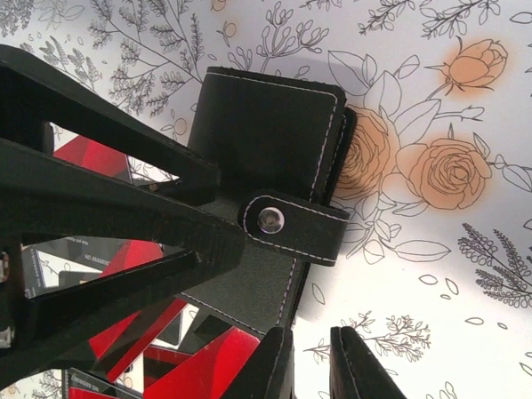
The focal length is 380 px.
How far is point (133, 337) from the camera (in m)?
0.217
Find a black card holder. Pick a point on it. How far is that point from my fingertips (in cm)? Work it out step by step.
Where the fingertips would meet: at (317, 347), depth ≈ 9.5 cm
Black card holder: at (275, 123), depth ≈ 15.3 cm
Forward = object depth - fingertip depth = 15.3 - 9.5 = 5.8 cm
Right of the fingertips ≈ -1.6 cm
Down from the fingertips ≈ -6.9 cm
Distance = √(forward² + right² + down²) = √(5.8² + (-1.6)² + (-6.9)²) = 9.2 cm
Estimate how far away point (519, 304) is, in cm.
13.1
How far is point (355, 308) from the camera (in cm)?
15.8
